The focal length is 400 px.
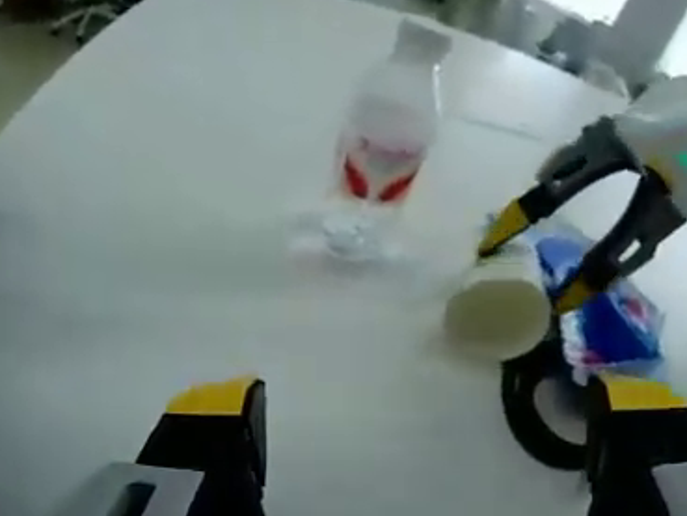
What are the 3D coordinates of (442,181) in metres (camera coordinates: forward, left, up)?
(0.400, -0.103, 0.080)

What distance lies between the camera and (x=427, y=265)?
314 mm

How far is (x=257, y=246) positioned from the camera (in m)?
0.286

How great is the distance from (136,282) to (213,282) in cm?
5.4

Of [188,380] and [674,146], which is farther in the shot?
[188,380]

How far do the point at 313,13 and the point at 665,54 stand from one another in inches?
104.23

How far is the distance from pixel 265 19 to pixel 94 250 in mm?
556

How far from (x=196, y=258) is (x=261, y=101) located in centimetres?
23.4

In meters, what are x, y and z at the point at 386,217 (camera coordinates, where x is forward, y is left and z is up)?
(0.266, -0.029, 0.028)

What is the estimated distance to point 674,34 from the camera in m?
1.653

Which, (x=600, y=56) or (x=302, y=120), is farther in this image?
(x=600, y=56)

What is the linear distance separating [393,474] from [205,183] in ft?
0.840

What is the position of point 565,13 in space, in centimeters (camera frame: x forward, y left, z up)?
(262.7, -191.6, 217.7)

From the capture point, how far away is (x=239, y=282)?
0.858 ft

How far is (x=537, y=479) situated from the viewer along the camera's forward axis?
0.207 metres

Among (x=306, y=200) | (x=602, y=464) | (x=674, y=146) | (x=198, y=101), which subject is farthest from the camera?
(x=198, y=101)

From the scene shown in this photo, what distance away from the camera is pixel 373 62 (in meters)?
0.583

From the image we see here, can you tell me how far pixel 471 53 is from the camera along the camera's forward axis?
31.74 inches

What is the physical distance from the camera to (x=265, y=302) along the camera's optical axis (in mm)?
257

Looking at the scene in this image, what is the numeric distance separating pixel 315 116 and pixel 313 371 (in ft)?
0.973

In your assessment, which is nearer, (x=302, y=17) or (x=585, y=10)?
(x=302, y=17)

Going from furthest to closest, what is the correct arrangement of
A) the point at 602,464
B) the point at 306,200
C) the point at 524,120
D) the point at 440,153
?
the point at 524,120
the point at 440,153
the point at 306,200
the point at 602,464

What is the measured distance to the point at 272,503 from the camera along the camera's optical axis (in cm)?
17.5
